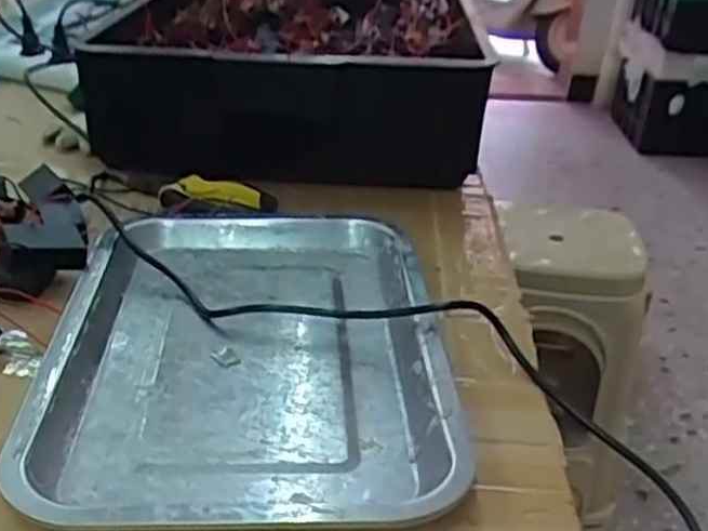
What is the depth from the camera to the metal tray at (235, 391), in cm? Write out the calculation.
Edges: (0, 454), (474, 446)
Real span parallel to the image plane ~ 26.8 cm
Apparent span = sqrt((474 - 0)**2 + (454 - 446)**2) = 474 px
Focal length ~ 800 px
Depth = focal length * real span / apparent span = 800 * 26.8 / 474 = 45.2 cm
